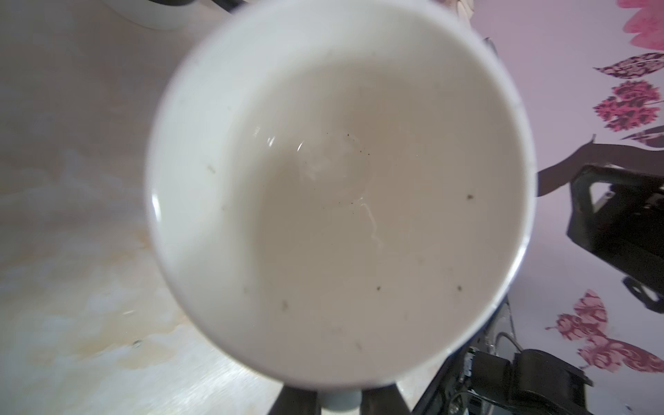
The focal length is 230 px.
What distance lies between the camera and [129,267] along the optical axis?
15.2 cm

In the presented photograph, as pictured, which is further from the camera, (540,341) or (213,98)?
(540,341)

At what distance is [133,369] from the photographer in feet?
0.481

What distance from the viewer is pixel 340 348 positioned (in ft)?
0.219

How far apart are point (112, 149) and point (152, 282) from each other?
0.087m

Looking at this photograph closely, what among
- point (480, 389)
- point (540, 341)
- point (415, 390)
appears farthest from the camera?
point (540, 341)

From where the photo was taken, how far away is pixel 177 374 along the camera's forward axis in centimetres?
16.0

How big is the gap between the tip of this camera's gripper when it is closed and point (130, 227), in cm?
15.3

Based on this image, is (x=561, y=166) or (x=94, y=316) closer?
(x=94, y=316)

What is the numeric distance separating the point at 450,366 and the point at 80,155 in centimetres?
51.9

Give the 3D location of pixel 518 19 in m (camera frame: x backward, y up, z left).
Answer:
(-0.544, 0.393, -0.429)

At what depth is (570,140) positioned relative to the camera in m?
0.508

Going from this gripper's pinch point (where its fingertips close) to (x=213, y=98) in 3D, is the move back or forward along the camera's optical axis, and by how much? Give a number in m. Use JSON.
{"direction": "back", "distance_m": 0.045}

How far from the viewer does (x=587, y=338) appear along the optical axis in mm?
536

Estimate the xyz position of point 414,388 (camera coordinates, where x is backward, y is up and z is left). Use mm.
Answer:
(-327, -252, -110)

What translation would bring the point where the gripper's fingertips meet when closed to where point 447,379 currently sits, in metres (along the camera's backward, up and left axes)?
(-0.280, -0.225, -0.181)

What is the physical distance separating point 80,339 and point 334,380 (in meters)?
0.169

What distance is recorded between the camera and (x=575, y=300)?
1.779 ft

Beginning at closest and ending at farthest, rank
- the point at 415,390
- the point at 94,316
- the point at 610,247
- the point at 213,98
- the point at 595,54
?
the point at 213,98 < the point at 94,316 < the point at 610,247 < the point at 415,390 < the point at 595,54

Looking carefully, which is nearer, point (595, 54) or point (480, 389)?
point (480, 389)

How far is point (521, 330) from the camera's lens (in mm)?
627

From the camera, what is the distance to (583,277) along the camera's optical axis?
1.732 feet

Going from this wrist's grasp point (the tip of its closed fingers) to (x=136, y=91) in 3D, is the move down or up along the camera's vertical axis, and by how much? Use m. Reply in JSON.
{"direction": "up", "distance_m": 0.122}

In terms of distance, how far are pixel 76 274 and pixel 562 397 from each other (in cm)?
52.4

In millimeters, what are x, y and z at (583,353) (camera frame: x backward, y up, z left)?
(-545, -346, -583)

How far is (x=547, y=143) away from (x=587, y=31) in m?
0.211

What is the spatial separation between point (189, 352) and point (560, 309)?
2.558 ft
